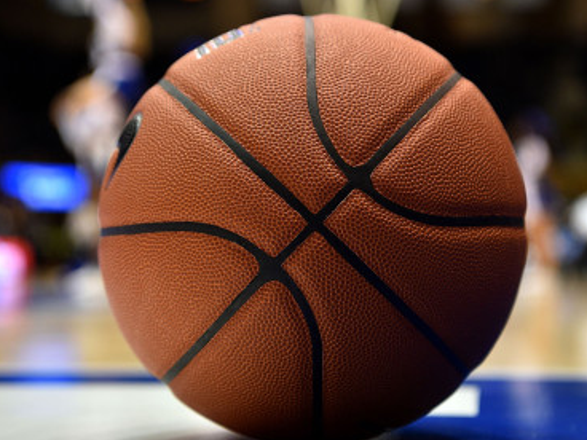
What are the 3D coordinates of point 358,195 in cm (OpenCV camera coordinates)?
(11, -4, 209)

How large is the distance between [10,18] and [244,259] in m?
22.0

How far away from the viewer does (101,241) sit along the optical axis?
239cm

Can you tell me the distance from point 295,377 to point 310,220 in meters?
0.28

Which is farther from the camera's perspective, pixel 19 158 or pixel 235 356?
pixel 19 158

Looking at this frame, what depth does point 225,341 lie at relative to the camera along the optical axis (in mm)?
2168

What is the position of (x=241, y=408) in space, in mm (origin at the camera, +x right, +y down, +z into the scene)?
(-95, 347, 2222)

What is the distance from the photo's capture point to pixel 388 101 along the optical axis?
2182mm

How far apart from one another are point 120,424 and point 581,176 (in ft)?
54.9

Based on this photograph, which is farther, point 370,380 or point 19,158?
point 19,158

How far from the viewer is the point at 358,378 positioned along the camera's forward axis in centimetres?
213

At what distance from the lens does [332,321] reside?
2.11 meters

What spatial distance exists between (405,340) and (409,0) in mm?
19953

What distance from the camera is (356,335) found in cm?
211

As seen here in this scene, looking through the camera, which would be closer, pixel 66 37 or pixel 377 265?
pixel 377 265

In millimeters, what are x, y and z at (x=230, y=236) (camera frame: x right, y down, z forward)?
(-111, 29, 2117)

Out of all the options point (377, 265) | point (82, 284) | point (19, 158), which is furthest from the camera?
point (19, 158)

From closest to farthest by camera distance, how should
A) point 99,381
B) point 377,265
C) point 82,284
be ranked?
point 377,265 < point 99,381 < point 82,284

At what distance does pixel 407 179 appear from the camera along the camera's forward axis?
2.13m

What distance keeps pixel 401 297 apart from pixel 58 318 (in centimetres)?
440

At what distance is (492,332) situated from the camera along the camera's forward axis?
7.50 ft

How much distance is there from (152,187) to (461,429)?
89 cm

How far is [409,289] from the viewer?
6.92ft
